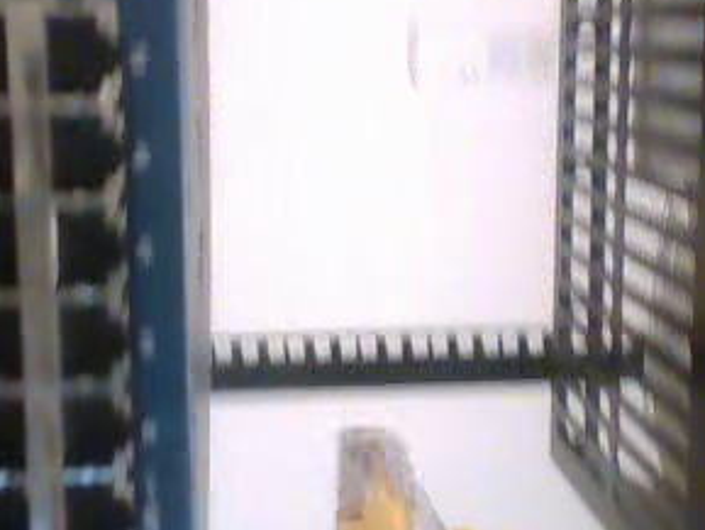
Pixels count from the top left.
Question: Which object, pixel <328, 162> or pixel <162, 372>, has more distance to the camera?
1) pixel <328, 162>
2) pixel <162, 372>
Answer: 1

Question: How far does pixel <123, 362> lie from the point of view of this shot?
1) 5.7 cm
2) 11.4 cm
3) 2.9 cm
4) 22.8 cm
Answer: 4

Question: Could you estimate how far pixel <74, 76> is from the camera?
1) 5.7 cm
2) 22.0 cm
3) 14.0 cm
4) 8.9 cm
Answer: 2

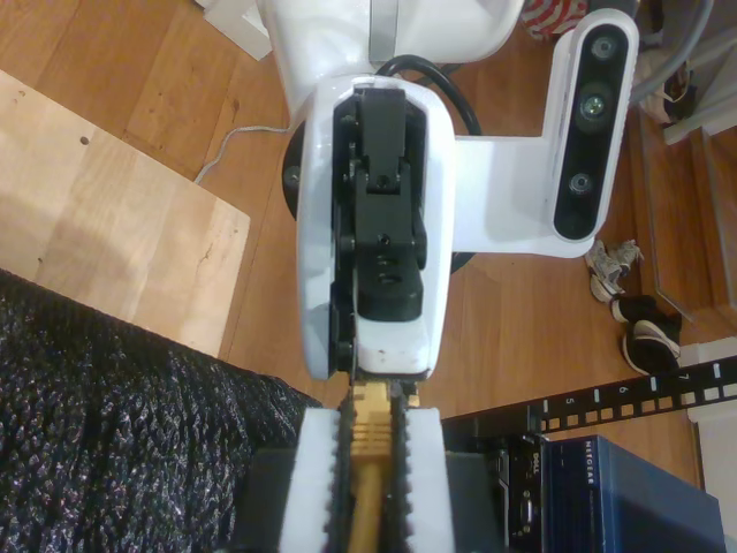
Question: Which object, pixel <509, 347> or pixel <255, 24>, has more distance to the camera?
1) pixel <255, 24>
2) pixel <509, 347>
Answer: 2

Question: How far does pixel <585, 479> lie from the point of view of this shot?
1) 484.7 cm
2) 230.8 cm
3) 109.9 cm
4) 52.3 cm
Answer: 4

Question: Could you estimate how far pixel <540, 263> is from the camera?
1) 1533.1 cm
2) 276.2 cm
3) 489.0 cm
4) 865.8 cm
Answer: 2

